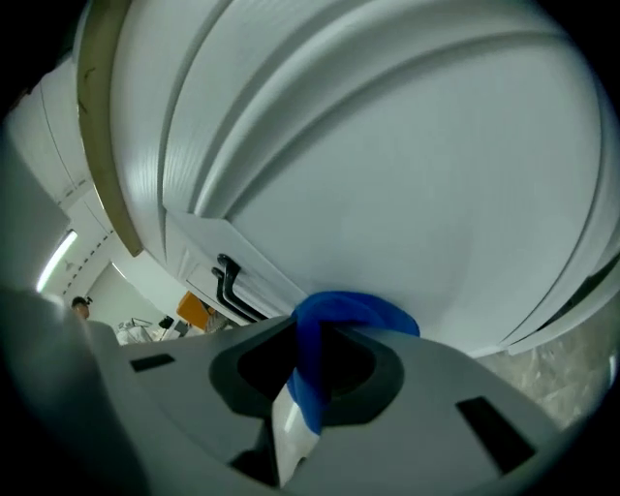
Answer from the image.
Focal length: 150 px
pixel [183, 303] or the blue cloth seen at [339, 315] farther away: pixel [183, 303]
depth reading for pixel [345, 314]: 9.6 cm
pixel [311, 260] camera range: 7.9 cm
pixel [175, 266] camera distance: 21.1 cm
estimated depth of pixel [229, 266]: 10.1 cm
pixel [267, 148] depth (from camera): 4.3 cm
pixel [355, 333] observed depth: 7.3 cm
